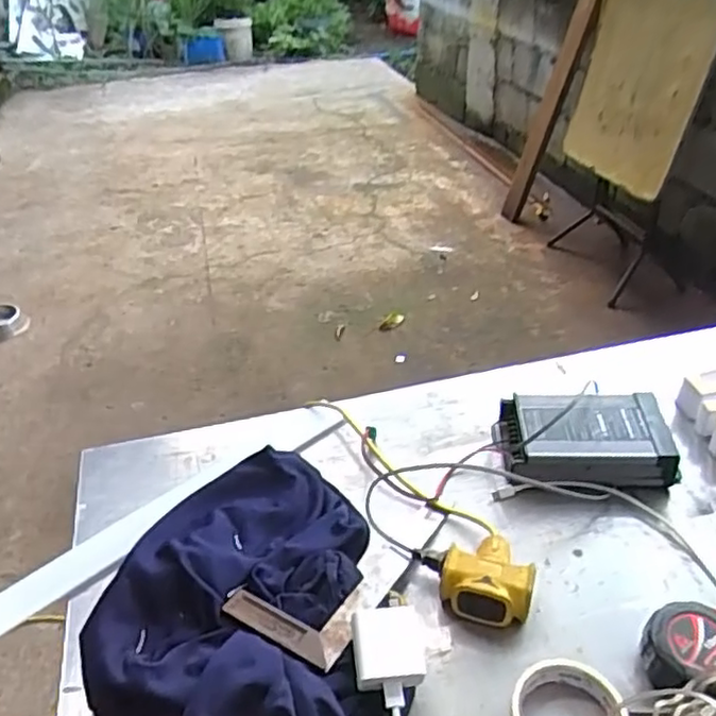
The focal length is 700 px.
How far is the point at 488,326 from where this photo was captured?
240.9cm

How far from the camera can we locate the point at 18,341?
8.709 feet

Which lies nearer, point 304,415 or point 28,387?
point 304,415

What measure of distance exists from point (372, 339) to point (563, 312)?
2.226 ft

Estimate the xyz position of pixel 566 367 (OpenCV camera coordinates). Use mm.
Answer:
(284, 12, 951)

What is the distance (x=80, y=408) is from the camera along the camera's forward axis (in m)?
2.345

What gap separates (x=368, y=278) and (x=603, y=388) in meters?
1.925

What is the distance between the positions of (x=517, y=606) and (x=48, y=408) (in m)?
2.094

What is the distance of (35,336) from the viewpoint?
2.698 meters

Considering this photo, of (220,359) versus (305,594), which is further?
(220,359)

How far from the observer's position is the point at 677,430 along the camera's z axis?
2.812 feet

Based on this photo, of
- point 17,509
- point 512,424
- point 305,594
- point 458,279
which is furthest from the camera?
point 458,279

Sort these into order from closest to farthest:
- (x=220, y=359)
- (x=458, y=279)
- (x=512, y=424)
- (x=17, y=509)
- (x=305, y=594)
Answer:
(x=305, y=594) < (x=512, y=424) < (x=17, y=509) < (x=220, y=359) < (x=458, y=279)

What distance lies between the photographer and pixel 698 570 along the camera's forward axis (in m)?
0.692

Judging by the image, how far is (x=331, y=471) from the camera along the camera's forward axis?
2.760 ft

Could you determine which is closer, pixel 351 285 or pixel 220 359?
pixel 220 359

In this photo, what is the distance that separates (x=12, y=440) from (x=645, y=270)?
7.324ft

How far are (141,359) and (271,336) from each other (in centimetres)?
46.5

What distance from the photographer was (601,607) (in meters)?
0.661

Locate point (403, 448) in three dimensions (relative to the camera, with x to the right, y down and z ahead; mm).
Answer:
(55, 111, 854)

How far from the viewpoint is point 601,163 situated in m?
2.432

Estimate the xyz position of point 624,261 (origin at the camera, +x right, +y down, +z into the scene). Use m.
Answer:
(0.975, -0.352, 2.560)

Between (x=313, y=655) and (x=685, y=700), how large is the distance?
0.973 feet
